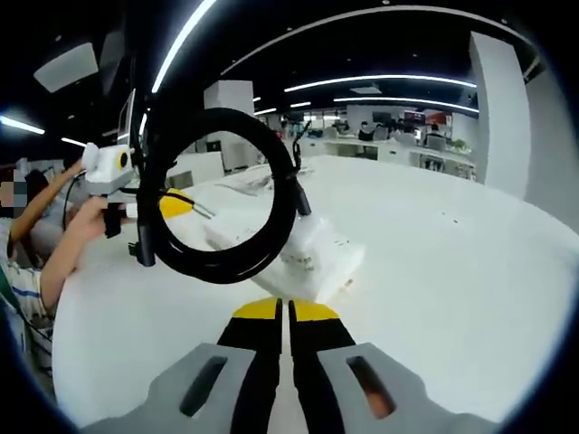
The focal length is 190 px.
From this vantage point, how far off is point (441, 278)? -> 0.159 metres
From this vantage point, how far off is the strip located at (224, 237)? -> 0.226 metres
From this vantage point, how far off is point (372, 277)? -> 0.184 metres
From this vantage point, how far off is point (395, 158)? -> 1.893 metres
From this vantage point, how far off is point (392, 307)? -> 0.142 metres
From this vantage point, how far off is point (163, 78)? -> 2.615 metres
